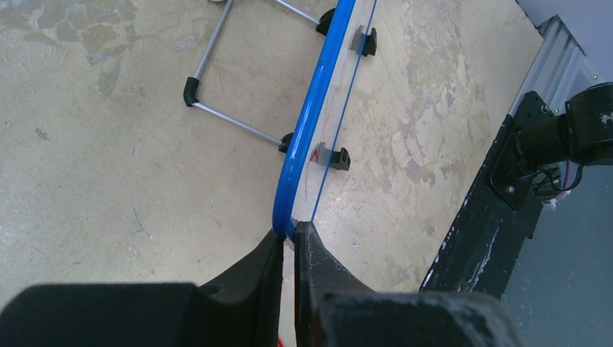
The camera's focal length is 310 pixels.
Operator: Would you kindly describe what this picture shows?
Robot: A black gripper reaches down to the end of a blue-edged, partly clear object attached to a thin metal frame, with dark equipment mounted off to the right.
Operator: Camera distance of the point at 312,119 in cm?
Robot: 9.4cm
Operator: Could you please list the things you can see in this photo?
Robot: I can see black gripper fingers, a blue-edged object with black clips, a thin metal frame with black corners, and a black device with cables at the right.
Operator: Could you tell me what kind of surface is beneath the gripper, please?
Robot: It is a beige, mottled surface with some stains and scuff marks.
